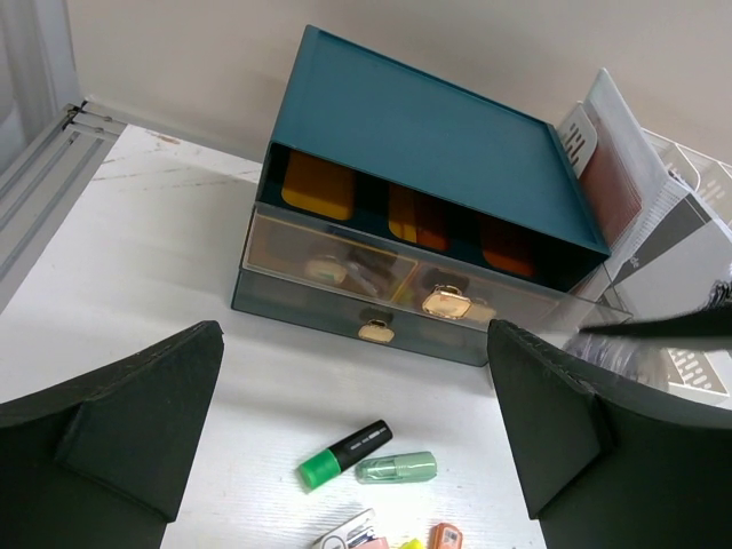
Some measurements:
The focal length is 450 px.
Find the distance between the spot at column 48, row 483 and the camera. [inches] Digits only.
2.8
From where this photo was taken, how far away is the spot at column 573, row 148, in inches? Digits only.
20.8
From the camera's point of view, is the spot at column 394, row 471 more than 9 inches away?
yes
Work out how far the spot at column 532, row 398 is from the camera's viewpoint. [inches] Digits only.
4.3
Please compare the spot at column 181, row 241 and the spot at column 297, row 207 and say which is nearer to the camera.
spot at column 297, row 207
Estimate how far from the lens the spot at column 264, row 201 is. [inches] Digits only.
15.7
